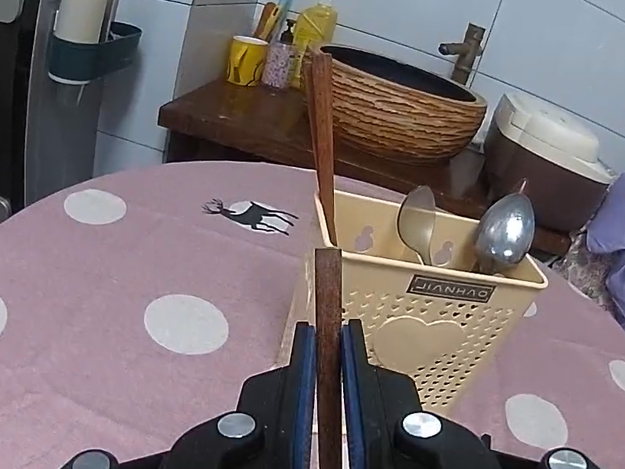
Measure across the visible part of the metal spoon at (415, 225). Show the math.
Real size ≈ 4.0 cm
Edges: (413, 251), (419, 186)
Apparent size = √((419 − 413)² + (251 − 186)²) = 65 px
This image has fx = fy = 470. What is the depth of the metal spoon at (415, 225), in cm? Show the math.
Distance from the camera = focal length × real size ÷ apparent size = 470 × 4.0 ÷ 65 = 28.9 cm
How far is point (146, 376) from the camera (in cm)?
30.2
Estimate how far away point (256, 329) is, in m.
0.381
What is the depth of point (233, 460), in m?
0.072
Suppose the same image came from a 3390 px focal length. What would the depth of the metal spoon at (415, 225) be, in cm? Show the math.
Distance from the camera = focal length × real size ÷ apparent size = 3390 × 4.0 ÷ 65 = 208.6 cm
